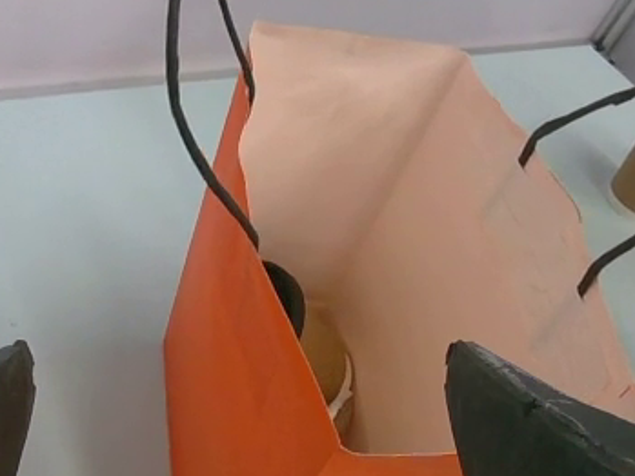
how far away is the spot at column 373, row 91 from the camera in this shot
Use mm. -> Roughly 371 mm
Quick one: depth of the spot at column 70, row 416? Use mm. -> Roughly 445 mm
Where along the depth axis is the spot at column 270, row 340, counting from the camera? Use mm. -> Roughly 239 mm
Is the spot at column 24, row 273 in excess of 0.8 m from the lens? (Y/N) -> N
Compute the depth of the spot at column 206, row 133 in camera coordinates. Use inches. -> Roughly 26.6 in
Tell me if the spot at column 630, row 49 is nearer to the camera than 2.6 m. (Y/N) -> Y
